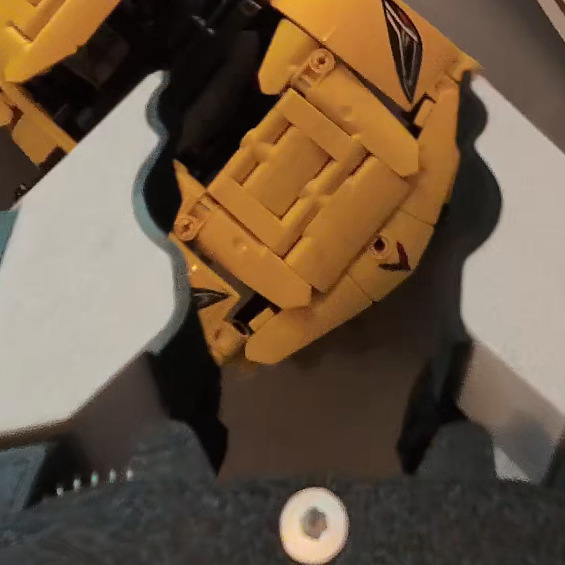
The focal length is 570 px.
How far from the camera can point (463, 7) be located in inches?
7.18

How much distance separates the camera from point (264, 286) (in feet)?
0.553

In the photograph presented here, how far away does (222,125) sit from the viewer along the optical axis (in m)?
0.174

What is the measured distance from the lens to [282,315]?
17.1 centimetres

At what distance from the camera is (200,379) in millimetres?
87

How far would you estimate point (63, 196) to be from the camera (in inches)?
3.75

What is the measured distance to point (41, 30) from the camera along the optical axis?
16.8 centimetres
